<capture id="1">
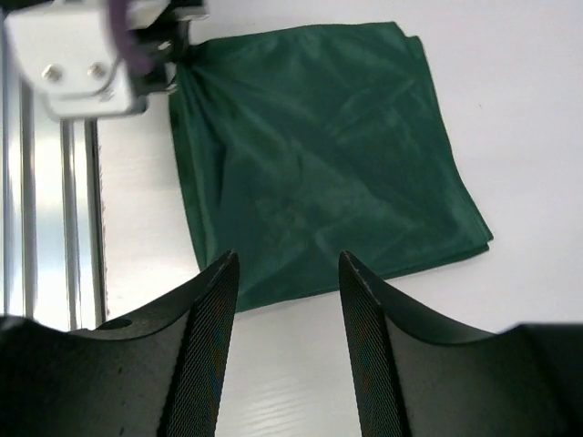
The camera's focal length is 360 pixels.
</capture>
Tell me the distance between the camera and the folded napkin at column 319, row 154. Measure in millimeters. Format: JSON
{"value_mm": 312}
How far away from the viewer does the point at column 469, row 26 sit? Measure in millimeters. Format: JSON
{"value_mm": 369}
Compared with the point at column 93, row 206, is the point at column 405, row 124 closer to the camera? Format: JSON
{"value": false}
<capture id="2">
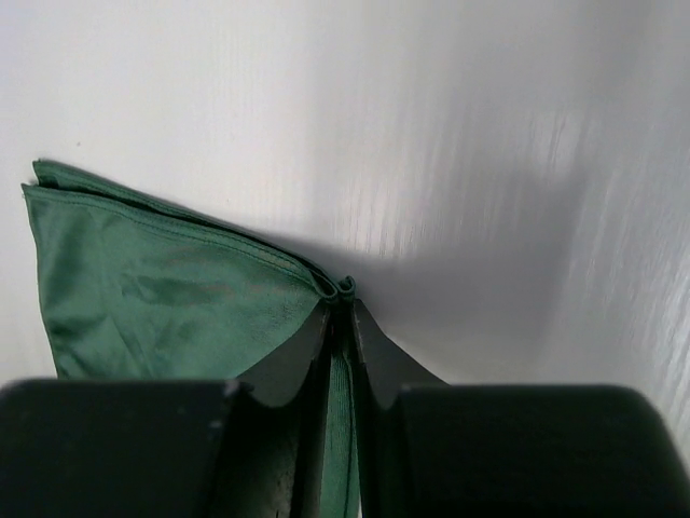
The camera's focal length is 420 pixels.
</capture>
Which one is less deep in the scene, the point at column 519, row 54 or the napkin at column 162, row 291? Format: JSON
{"value": "point at column 519, row 54"}
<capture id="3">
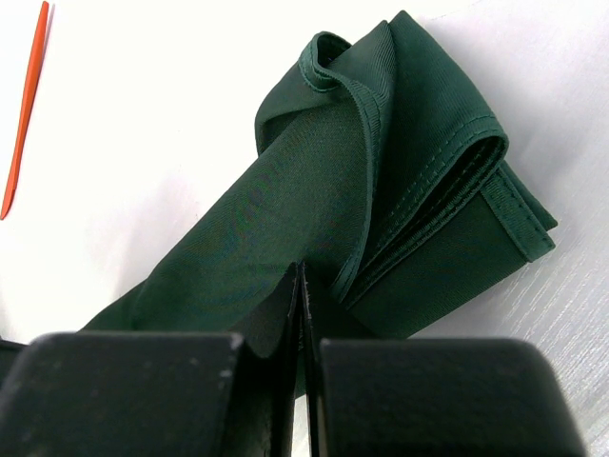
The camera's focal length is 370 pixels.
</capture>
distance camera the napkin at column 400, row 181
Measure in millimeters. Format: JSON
{"value_mm": 118}
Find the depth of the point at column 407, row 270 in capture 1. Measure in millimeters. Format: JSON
{"value_mm": 299}
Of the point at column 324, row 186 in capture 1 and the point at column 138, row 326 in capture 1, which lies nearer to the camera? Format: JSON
{"value": "point at column 138, row 326 in capture 1"}
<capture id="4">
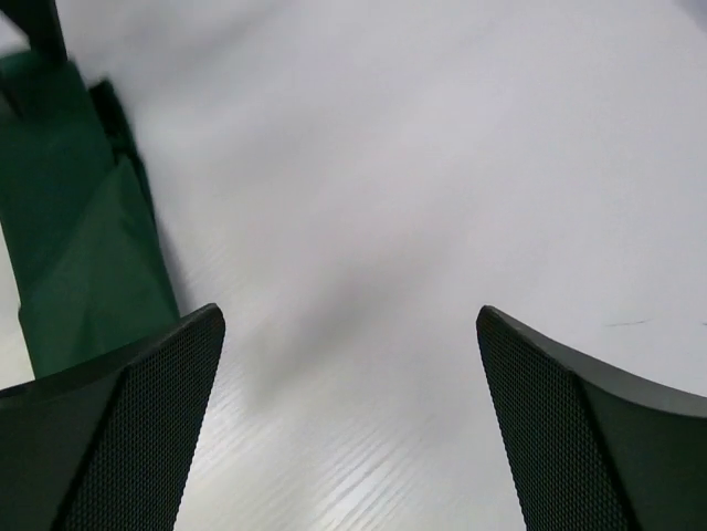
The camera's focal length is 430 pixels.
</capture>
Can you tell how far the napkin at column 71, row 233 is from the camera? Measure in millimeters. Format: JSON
{"value_mm": 257}
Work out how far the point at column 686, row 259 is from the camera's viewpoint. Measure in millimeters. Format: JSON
{"value_mm": 328}
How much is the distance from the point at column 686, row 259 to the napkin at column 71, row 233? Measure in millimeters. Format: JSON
{"value_mm": 431}
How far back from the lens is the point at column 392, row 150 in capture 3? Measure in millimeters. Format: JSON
{"value_mm": 121}
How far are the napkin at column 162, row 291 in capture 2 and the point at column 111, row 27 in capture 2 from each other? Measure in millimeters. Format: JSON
{"value_mm": 118}
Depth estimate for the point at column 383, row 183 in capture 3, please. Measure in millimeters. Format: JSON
{"value_mm": 123}
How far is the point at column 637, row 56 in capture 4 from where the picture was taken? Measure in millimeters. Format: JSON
{"value_mm": 362}
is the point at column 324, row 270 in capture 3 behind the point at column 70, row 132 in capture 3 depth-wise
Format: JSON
{"value": false}
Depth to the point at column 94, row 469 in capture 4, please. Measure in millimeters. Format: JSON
{"value_mm": 75}
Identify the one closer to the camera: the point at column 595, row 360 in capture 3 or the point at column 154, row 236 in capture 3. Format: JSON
{"value": "point at column 595, row 360 in capture 3"}
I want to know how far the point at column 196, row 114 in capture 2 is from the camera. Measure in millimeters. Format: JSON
{"value_mm": 166}
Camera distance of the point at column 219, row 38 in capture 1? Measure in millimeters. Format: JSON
{"value_mm": 327}
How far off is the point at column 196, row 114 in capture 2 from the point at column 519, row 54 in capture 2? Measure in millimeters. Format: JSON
{"value_mm": 120}
